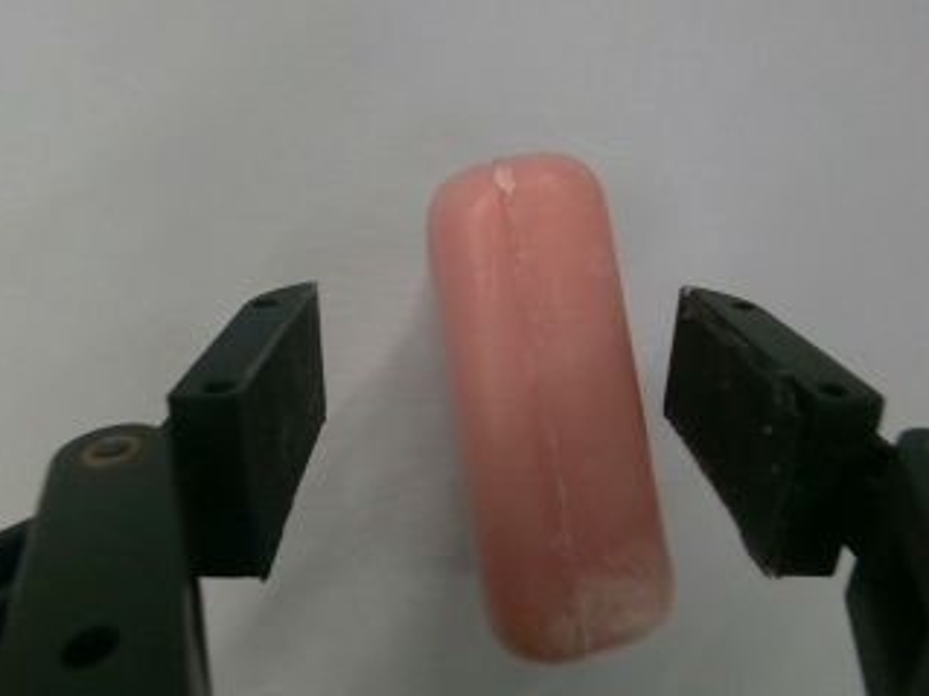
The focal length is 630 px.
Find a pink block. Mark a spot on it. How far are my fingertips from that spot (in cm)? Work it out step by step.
Where the fingertips would meet: pixel (485, 319), depth ≈ 10.8 cm
Pink block: pixel (575, 566), depth ≈ 9.4 cm
Forward = object depth − fingertip depth = 9.4 − 10.8 = -1.4 cm
Right of the fingertips ≈ 1.3 cm
Down from the fingertips ≈ 3.7 cm
Straight-line distance = √(forward² + right² + down²) = √((-1.4)² + 1.3² + 3.7²) = 4.2 cm
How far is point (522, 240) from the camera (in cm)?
10.0
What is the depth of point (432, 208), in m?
0.107
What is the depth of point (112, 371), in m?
0.148
